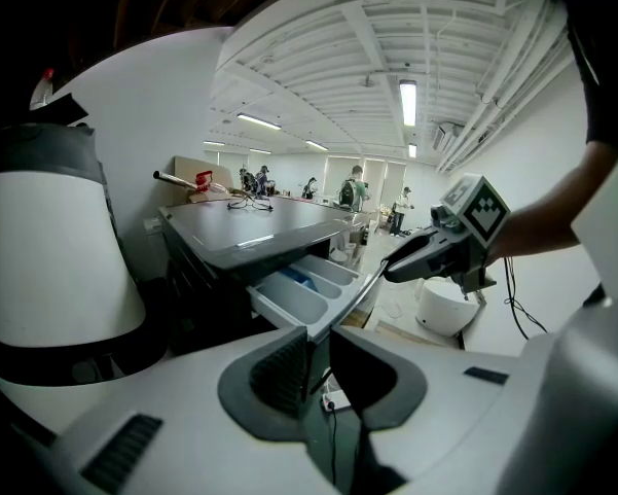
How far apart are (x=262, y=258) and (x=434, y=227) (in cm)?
26.5

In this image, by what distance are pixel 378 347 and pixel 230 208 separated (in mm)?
509

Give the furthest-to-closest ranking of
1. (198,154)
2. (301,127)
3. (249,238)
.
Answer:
1. (301,127)
2. (198,154)
3. (249,238)

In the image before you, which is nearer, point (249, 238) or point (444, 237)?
point (444, 237)

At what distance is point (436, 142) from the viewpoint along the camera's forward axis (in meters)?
2.301

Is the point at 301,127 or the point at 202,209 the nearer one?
the point at 202,209

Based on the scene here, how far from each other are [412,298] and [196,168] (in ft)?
9.572

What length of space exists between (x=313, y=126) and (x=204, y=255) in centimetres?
471.7

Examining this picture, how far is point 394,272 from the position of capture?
0.638 ft

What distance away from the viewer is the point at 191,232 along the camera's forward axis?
9.64 inches

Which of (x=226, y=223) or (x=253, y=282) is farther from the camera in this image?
(x=226, y=223)

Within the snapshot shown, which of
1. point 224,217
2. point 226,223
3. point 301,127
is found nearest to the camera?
point 226,223

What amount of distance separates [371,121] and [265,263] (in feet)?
13.326

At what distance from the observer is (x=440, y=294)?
1.280 m

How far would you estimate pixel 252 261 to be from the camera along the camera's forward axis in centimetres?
18.0

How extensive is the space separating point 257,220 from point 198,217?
0.154 meters

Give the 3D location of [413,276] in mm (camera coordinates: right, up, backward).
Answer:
(141, -38, -180)

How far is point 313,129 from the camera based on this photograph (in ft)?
12.345

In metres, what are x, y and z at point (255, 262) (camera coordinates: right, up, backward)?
(-0.066, -0.019, -0.183)

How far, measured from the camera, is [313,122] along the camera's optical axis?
3365 millimetres

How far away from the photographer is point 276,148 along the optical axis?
15.973ft

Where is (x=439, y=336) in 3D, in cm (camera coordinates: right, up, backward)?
(146.9, -99.3, -125.2)

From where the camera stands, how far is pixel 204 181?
30.08 inches
